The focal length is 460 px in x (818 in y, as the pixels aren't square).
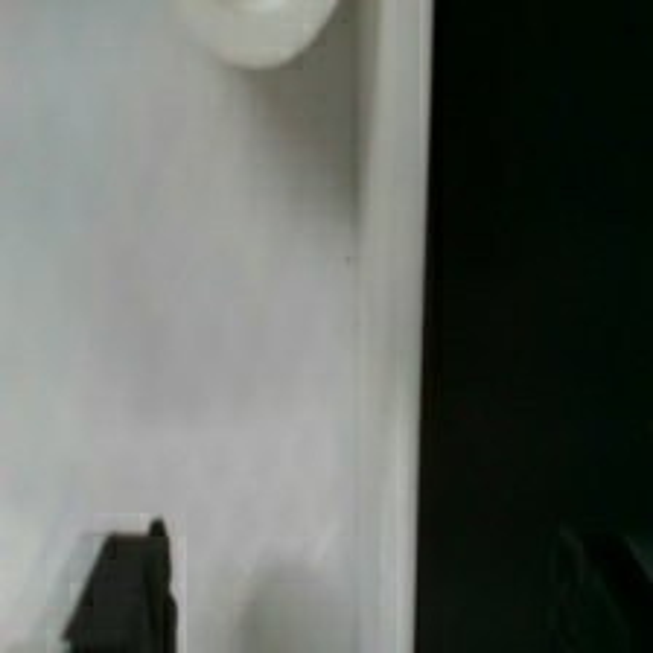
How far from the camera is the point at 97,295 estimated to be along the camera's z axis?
0.093 m

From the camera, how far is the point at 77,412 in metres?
0.096

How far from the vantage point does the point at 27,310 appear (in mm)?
91

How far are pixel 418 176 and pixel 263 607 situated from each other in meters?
0.067

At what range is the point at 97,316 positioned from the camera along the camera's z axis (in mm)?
94

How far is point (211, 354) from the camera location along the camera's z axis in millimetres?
98

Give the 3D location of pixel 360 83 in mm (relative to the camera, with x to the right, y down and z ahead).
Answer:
(6, -27, 92)

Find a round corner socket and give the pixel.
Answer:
[269, 24]

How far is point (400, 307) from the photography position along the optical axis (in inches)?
4.05

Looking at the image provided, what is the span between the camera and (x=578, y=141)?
0.102 metres

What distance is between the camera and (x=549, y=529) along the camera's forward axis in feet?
0.402

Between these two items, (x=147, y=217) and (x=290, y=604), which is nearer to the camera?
(x=147, y=217)

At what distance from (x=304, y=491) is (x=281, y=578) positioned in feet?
0.046

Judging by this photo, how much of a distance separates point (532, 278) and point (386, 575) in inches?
2.09

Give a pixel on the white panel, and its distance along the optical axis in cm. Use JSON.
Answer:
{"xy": [205, 322], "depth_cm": 9.7}

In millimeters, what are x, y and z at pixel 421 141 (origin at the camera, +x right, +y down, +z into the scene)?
(19, -21, 97)

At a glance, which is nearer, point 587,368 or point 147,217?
point 147,217

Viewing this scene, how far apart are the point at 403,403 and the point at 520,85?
0.152 feet
